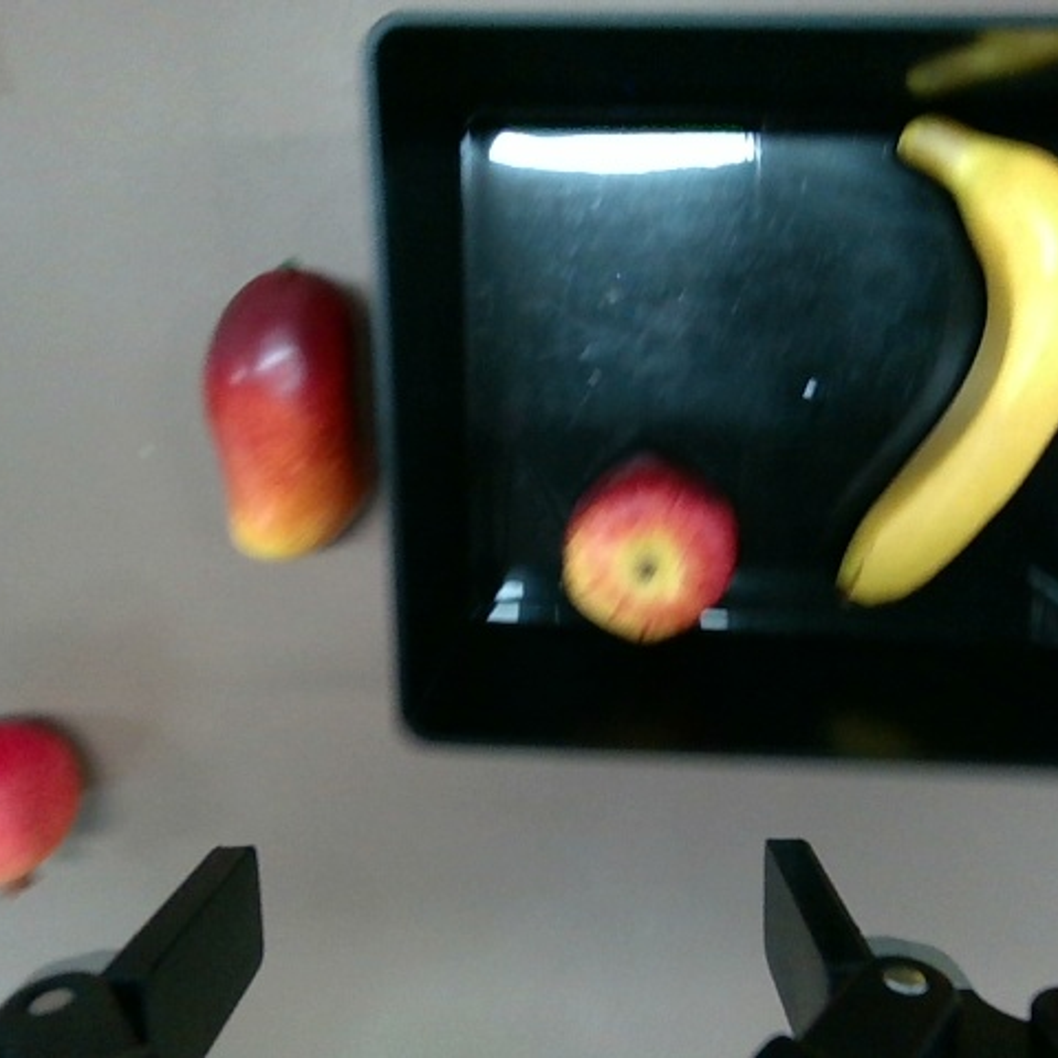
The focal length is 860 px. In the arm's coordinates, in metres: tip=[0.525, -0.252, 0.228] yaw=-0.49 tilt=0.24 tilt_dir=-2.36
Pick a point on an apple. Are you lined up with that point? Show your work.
Apple: pixel (649, 534)
Spot straight below the gripper: (575, 557)
Offset right in the image ≈ 0.029 m
Offset up in the image ≈ 0.010 m
Image right, in the arm's axes = (cos(yaw), sin(yaw)) = (cos(-0.49), sin(-0.49)) = (0.882, -0.471)
Image up, in the arm's axes = (-sin(yaw), cos(yaw)) = (0.471, 0.882)
Move = offset right × image right + offset up × image up = 0.029 × (0.882, -0.471) + 0.010 × (0.471, 0.882) = (0.030, -0.005) m
Goal = tip + move = (0.525, -0.252) + (0.030, -0.005) = (0.555, -0.257) m
Length of the move = √(0.030² + (-0.005)²) = 0.030 m
Lined up (within 0.02 m)? 0.030 ≥ 0.02, so no
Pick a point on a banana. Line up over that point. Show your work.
Banana: pixel (1028, 214)
Spot straight below the gripper: (575, 557)
Offset right in the image ≈ 0.167 m
Offset up in the image ≈ 0.122 m
Image right, in the arm's axes = (cos(yaw), sin(yaw)) = (cos(-0.49), sin(-0.49)) = (0.882, -0.471)
Image up, in the arm's axes = (-sin(yaw), cos(yaw)) = (0.471, 0.882)
Move = offset right × image right + offset up × image up = 0.167 × (0.882, -0.471) + 0.122 × (0.471, 0.882) = (0.205, 0.029) m
Goal = tip + move = (0.525, -0.252) + (0.205, 0.029) = (0.730, -0.223) m
Length of the move = √(0.205² + 0.029²) = 0.207 m
Lined up before the move (within 0.02 m)? 0.207 ≥ 0.02, so no
